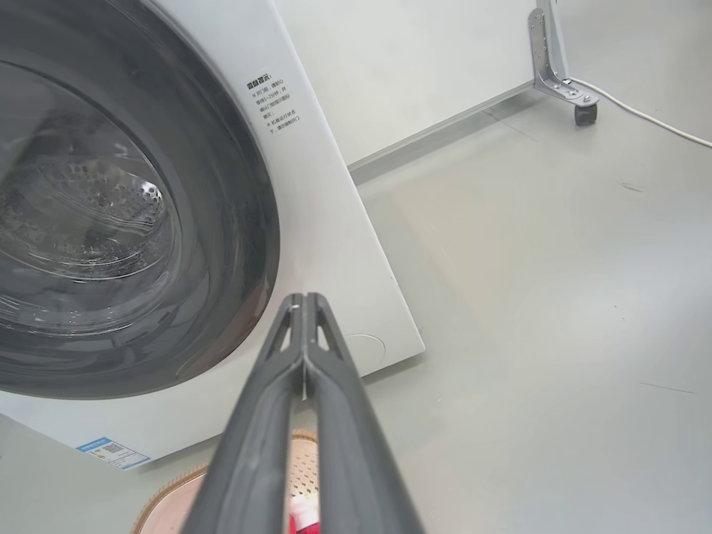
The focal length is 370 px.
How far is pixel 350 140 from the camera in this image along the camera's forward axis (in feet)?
3.058

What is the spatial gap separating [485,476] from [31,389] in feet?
1.839

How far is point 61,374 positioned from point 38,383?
1.32 inches

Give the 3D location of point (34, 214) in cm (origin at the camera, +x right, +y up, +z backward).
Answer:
(-34.6, 5.7, -35.0)

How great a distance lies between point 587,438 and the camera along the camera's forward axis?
0.444 meters

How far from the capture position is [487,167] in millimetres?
877

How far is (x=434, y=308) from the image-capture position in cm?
65.3

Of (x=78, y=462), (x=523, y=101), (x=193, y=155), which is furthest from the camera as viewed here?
(x=523, y=101)

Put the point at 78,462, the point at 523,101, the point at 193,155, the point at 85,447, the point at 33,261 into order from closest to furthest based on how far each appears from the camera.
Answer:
the point at 193,155 < the point at 33,261 < the point at 85,447 < the point at 78,462 < the point at 523,101

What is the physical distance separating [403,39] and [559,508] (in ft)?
2.884

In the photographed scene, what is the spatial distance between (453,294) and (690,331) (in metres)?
0.307

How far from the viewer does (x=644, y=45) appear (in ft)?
3.265

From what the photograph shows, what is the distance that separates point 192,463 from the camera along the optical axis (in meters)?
0.594

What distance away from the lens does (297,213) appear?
363 millimetres

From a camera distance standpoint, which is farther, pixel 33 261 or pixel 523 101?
pixel 523 101

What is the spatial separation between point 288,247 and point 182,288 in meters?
0.121

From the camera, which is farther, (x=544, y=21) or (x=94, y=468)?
(x=544, y=21)

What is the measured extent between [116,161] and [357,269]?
0.899 feet

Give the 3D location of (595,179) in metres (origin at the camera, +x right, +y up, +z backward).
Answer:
(0.453, 0.167, -0.728)

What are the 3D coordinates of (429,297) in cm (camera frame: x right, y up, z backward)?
(12.9, -5.6, -67.2)

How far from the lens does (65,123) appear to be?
28.8 cm

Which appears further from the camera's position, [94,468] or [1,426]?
[1,426]

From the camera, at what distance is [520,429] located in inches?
18.71
